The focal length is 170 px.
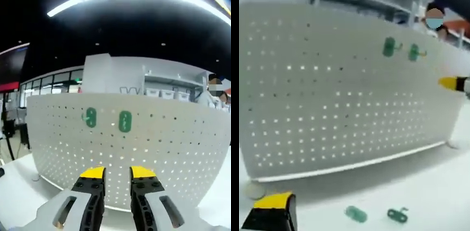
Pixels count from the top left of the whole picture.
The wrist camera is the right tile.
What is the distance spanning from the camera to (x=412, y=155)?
0.536 m

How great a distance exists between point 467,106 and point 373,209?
4.469 ft

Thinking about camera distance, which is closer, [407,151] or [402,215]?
[402,215]

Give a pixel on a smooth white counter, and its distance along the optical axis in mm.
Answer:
(449, 183), 407 mm

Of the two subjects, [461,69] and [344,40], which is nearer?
[344,40]

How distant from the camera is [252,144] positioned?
0.314 m

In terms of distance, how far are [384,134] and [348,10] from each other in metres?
2.678

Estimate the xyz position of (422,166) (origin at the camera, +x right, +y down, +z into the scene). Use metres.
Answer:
(0.201, 0.156, 0.481)

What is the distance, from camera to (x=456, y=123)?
2.791ft

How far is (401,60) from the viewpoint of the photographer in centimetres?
38.6

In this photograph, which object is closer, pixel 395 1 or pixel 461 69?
pixel 461 69

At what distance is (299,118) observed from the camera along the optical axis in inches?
13.53

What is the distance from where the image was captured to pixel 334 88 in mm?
348

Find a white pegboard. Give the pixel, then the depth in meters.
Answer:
(327,93), 0.346 meters

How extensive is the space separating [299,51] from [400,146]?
39.1cm

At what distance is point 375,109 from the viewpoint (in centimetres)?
41.4

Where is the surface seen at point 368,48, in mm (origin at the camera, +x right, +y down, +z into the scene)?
(25, -138, 340)

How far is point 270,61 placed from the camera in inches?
10.74

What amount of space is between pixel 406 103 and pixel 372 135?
0.123 metres
